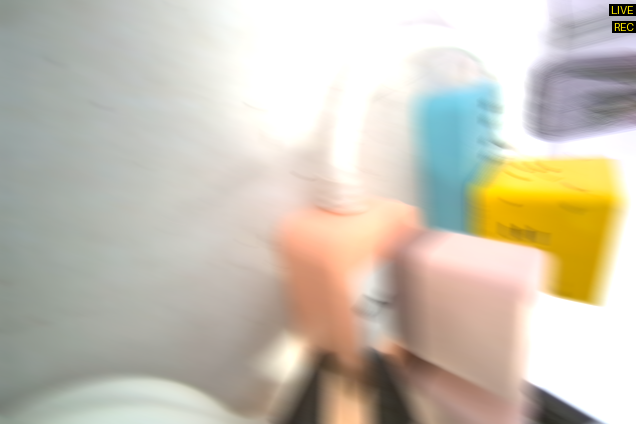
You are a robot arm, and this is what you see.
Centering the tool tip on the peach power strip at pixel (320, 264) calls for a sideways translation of 0.4 inches to the left.
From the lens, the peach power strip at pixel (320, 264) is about 3.2 inches away.
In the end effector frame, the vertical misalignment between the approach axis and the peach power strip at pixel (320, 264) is 1.6 inches up.
